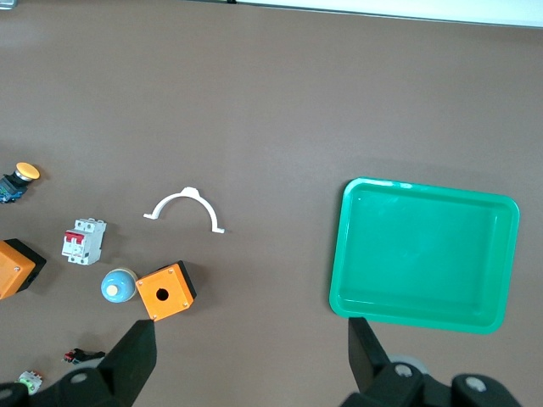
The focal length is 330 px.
Operator: So how far away from us is point (448, 378) in this picture? Don't use digits.
Robot: Sixty-four centimetres
Operator: Find out if point (212, 18) is farther than 100 centimetres from the camera
Robot: No
Operator: Find which of point (80, 209) and point (398, 370) lies farther from the camera.
Robot: Point (80, 209)
Operator: From the camera, how far is point (26, 320)? Don't use digits.
Robot: Sixty-three centimetres
Operator: How far from the camera would you say point (382, 34) is? Don't use digits.
Robot: Sixty-two centimetres
Operator: How far does point (402, 138) lie from the point of view of this shot? Don't use digits.
Robot: Sixty-two centimetres
